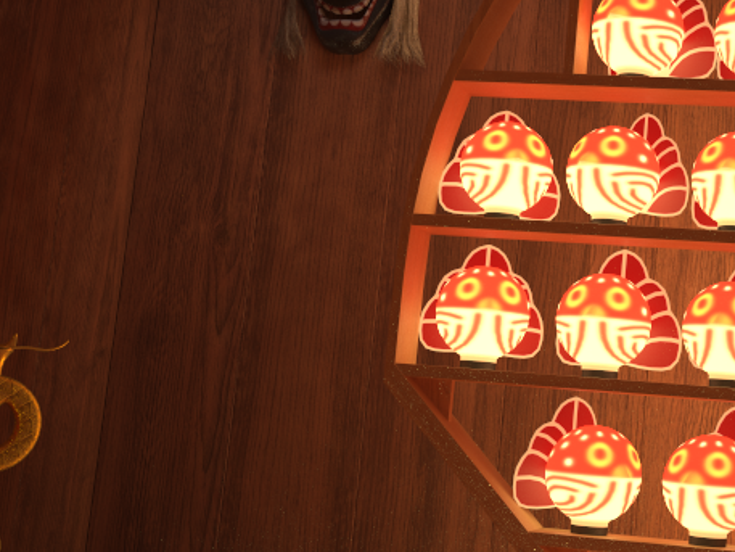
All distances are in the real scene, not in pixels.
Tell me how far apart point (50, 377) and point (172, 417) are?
258 millimetres

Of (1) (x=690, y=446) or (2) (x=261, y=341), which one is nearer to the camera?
(1) (x=690, y=446)

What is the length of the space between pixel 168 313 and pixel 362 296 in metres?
0.40

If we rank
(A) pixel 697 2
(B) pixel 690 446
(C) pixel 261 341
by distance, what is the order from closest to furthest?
(B) pixel 690 446, (A) pixel 697 2, (C) pixel 261 341

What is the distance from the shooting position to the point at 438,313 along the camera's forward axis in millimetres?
2101

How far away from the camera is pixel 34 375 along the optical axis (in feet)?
8.87

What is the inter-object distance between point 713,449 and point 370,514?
947mm

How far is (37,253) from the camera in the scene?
2680mm

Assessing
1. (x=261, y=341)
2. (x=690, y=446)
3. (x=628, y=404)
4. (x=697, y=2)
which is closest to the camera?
(x=690, y=446)

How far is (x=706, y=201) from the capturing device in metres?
1.99

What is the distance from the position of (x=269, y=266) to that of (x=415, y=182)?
31.4 inches

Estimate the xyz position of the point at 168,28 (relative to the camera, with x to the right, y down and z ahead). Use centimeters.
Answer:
(-40, -51, 300)

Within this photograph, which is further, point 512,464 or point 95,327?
point 95,327

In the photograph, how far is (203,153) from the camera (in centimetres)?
294

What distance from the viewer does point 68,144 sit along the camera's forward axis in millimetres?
2744

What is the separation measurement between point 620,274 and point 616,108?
2.08 feet

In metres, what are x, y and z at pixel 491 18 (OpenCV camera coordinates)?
(0.19, -0.39, 2.14)

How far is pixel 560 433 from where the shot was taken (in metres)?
2.10

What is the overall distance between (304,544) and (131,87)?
96 centimetres

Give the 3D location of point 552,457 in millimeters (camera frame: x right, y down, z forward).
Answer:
(262, 259, 2026)

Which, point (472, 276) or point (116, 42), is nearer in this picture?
point (472, 276)

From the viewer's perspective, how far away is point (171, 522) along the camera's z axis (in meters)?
2.86

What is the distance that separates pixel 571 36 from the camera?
2068mm
